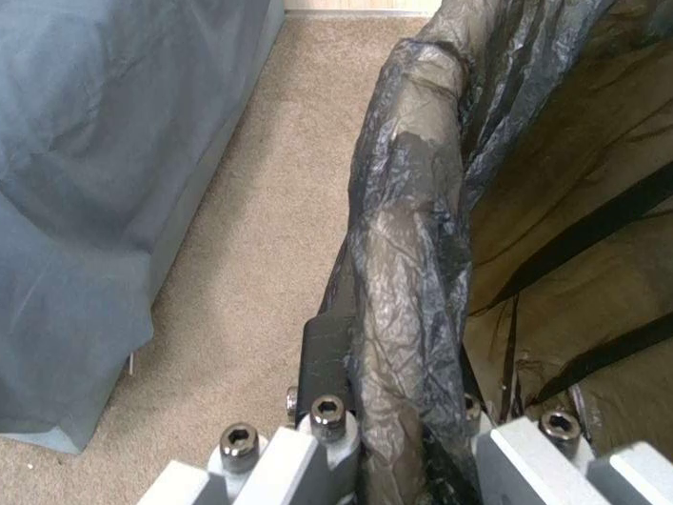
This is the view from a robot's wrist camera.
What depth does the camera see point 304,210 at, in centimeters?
Approx. 72.4cm
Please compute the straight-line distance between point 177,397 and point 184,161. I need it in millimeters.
Approx. 222mm
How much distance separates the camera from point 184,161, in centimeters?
Approx. 58.2cm
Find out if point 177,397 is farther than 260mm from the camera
Yes
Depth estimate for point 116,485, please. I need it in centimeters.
Approx. 52.3cm
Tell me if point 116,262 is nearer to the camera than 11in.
No
